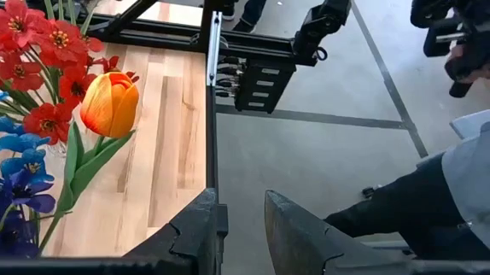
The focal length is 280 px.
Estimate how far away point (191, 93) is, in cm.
60.6
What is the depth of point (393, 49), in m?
2.583
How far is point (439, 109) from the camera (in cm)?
223.7
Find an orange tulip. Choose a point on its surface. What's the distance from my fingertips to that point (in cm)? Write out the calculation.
Where the fingertips would meet: at (244, 204), depth ≈ 11.0 cm
Orange tulip: at (111, 98), depth ≈ 17.1 cm
Forward = object depth - fingertip depth = 17.1 - 11.0 = 6.1 cm
Right of the fingertips ≈ -7.7 cm
Down from the fingertips ≈ -5.5 cm
Straight-line distance = √(forward² + right² + down²) = √(6.1² + (-7.7)² + (-5.5)²) = 11.3 cm
